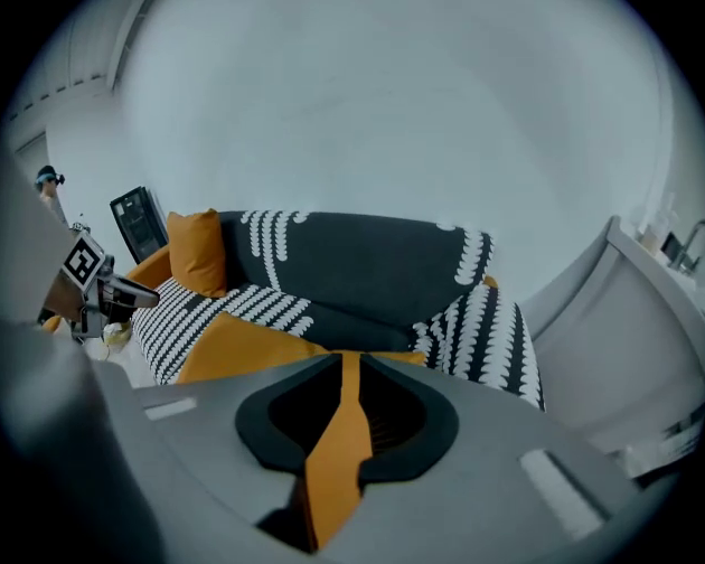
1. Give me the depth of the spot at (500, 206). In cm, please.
28.9
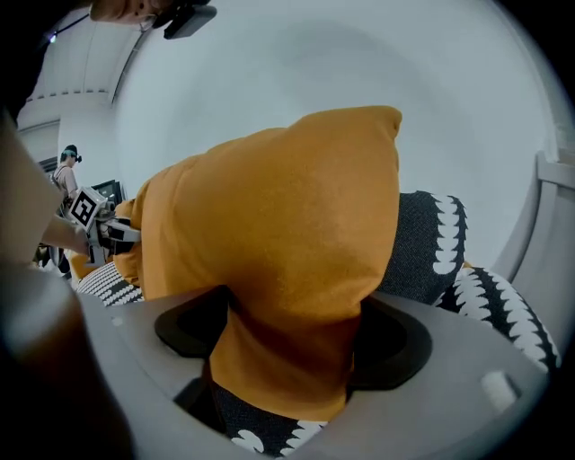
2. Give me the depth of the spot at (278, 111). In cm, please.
25.2
